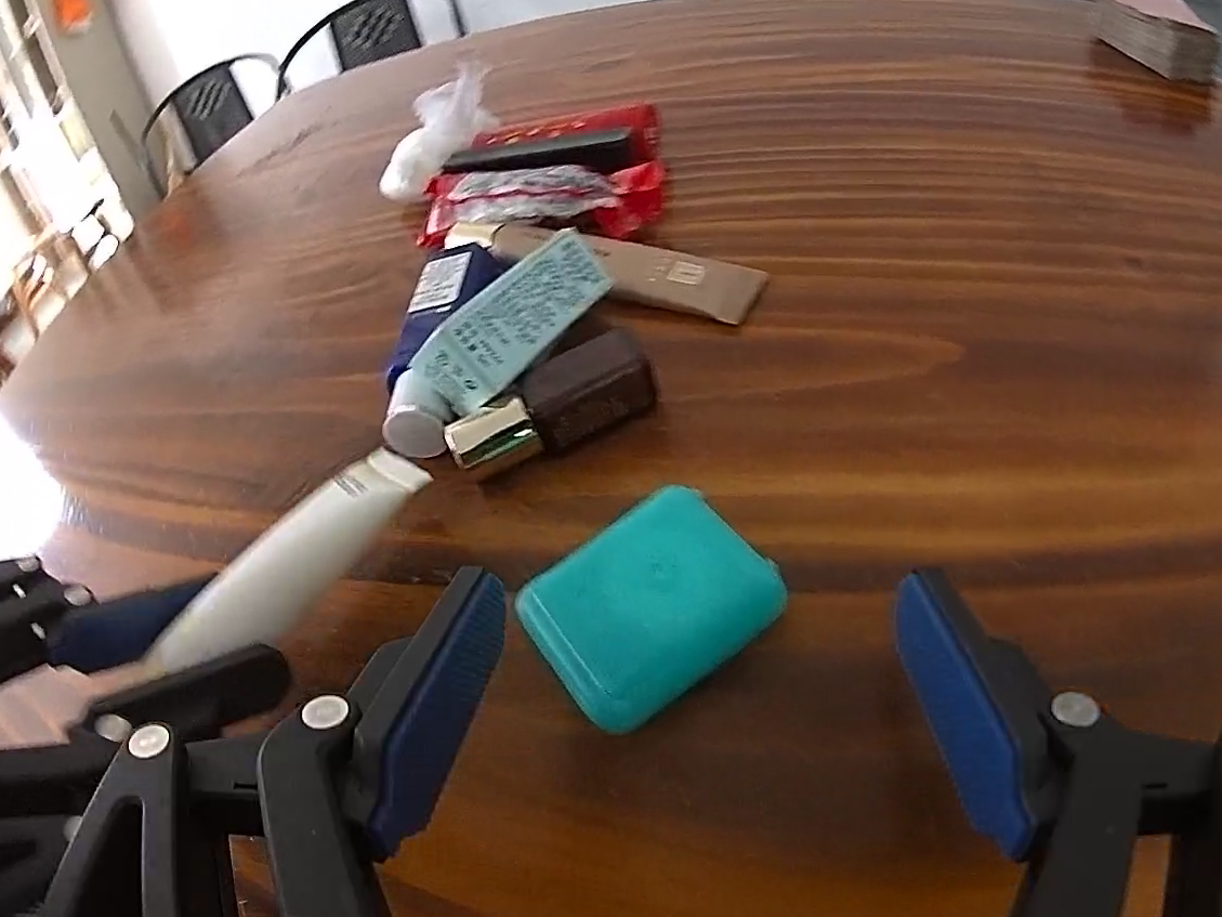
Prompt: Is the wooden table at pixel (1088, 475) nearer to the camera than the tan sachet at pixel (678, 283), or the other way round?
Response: wooden table

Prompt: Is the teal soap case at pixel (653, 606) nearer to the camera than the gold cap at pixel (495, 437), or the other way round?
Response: teal soap case

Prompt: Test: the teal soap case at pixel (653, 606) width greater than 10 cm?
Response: No

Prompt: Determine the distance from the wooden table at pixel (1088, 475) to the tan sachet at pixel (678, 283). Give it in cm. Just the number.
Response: 14.1

